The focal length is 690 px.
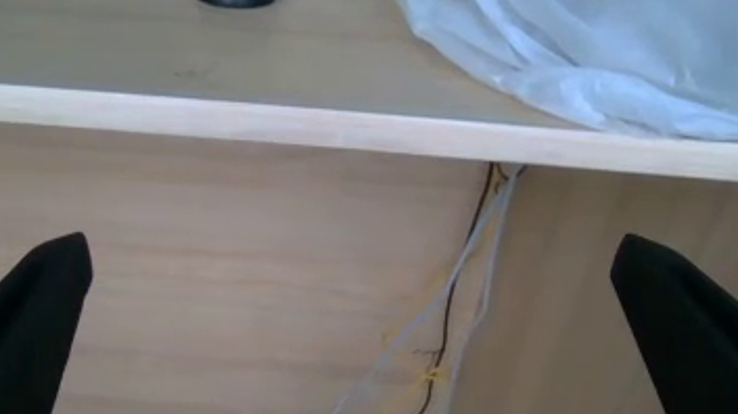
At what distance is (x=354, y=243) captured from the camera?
845 mm

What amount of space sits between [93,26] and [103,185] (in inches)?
18.10

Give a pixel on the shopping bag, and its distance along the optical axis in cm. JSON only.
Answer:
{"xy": [684, 17], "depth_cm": 29.1}

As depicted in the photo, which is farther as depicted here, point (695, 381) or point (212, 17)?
point (212, 17)

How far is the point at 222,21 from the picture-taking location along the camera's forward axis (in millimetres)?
381

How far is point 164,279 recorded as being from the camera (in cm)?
86.2

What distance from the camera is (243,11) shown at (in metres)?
0.397

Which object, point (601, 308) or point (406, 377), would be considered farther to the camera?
point (406, 377)

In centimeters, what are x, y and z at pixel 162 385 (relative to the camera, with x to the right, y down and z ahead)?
(-30.8, 26.5, 97.0)

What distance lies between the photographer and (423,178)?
0.801 meters

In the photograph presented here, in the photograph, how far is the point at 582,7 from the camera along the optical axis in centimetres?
31.6

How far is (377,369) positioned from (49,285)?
877 millimetres

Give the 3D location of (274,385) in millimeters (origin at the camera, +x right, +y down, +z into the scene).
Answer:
(-139, 263, 976)

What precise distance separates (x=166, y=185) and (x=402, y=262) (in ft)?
0.995

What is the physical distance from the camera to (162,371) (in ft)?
3.129

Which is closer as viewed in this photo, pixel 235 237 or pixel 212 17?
pixel 212 17

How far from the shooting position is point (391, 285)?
88.2cm

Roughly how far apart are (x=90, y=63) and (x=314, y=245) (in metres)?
0.543
